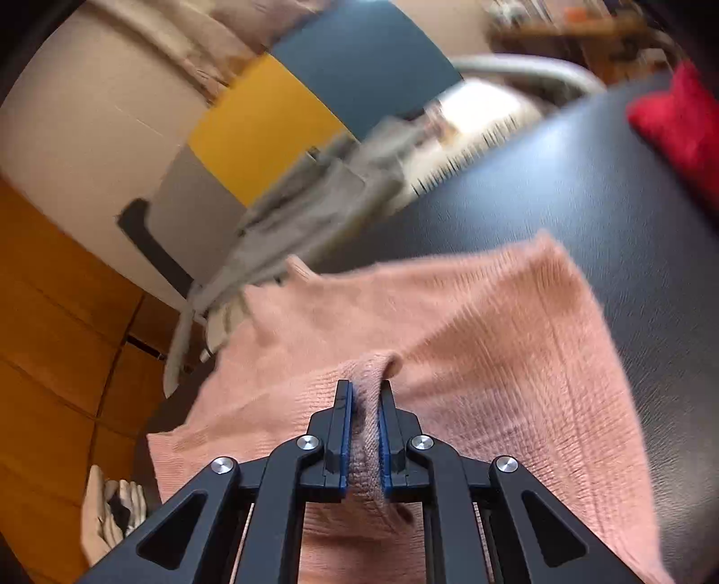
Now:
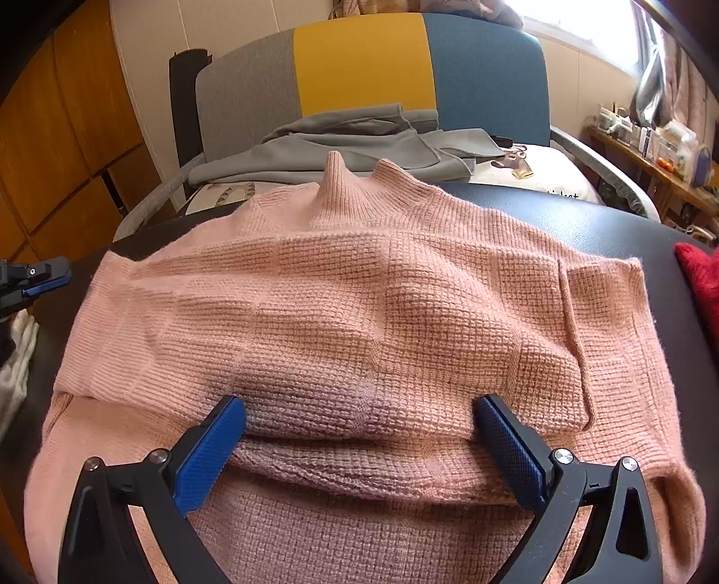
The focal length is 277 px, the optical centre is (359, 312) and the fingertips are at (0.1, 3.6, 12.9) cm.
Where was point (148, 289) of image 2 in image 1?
[194, 459]
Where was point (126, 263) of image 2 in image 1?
[165, 439]
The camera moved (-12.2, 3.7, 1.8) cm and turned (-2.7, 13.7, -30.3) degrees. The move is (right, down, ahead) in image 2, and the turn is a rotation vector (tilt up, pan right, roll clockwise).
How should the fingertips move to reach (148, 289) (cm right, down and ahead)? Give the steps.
Same point in image 1: (194, 459)
Lens distortion: too large to triangulate
Estimated depth: about 16.5 cm
Right of the camera: about -16.1 cm
Down from the camera: about -1.7 cm
From the fingertips = (right, down, depth) - fingertips = (-16.1, -1.7, 16.5) - (0.1, 3.6, 12.9) = (-16.2, -5.3, 3.6) cm
Would closing now pinch that exact spot? no
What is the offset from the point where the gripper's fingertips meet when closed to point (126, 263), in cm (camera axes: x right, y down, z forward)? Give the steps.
Same point in image 1: (165, 439)
Lens distortion: too large to triangulate
Estimated depth: about 19.0 cm
Right of the camera: about -22.3 cm
Down from the camera: about -4.8 cm
From the fingertips = (right, down, depth) - fingertips = (-22.3, -4.8, 19.0) - (0.1, 3.6, 12.9) = (-22.4, -8.4, 6.1) cm
Would closing now pinch that exact spot? no
